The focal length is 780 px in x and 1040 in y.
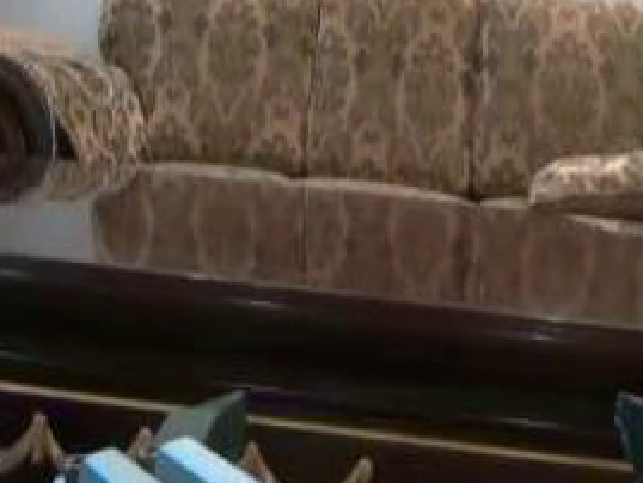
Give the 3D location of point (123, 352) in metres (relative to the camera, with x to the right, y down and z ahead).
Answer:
(-0.204, 0.084, 0.835)

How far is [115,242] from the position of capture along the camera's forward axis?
0.920m

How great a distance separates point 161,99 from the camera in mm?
2662

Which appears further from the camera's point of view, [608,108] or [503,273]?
[608,108]

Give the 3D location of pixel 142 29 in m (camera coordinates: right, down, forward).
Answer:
(-0.611, -0.551, 2.696)

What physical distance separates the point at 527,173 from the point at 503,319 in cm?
179.6

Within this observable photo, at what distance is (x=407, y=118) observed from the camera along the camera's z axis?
8.398 feet

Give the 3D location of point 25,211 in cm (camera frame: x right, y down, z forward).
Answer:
(-39.8, -3.3, 108.7)

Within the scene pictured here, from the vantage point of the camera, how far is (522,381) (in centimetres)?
75.8

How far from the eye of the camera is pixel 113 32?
106.48 inches

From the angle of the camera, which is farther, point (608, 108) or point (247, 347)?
point (608, 108)

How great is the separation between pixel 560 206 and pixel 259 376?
4.694 feet

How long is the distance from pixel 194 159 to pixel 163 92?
0.219 meters

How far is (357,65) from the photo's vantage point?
2603mm

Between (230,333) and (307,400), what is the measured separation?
9.3 centimetres

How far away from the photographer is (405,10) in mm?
2598

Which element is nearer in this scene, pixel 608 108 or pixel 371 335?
pixel 371 335

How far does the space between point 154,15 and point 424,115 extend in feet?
3.176

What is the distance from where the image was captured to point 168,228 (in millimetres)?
1025

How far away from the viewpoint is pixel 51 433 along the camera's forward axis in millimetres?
858

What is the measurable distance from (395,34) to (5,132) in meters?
1.221
